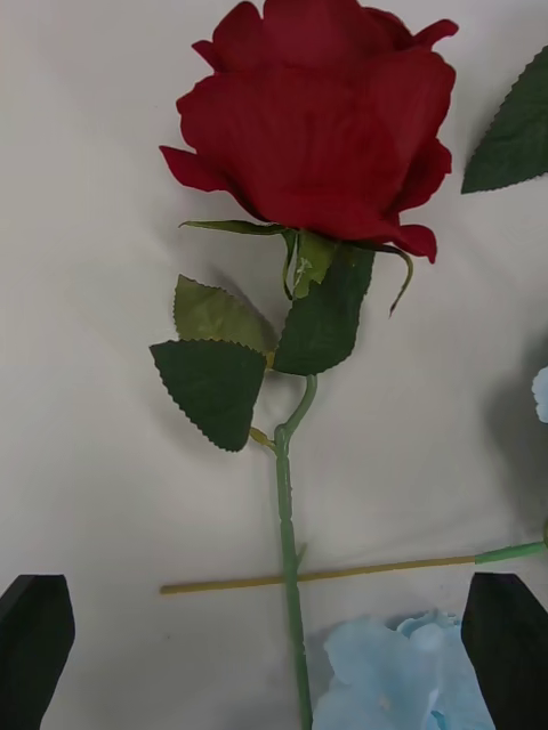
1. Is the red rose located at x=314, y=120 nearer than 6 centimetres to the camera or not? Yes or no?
no
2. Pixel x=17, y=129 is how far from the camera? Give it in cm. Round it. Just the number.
17
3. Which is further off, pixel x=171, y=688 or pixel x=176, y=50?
pixel x=171, y=688
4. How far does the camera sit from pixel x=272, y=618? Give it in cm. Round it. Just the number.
21
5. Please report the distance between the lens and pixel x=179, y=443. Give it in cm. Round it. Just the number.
19
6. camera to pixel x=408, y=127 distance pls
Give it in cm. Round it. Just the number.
11
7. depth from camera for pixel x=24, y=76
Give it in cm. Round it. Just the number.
16
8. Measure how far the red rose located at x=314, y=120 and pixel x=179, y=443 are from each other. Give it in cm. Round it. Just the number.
14
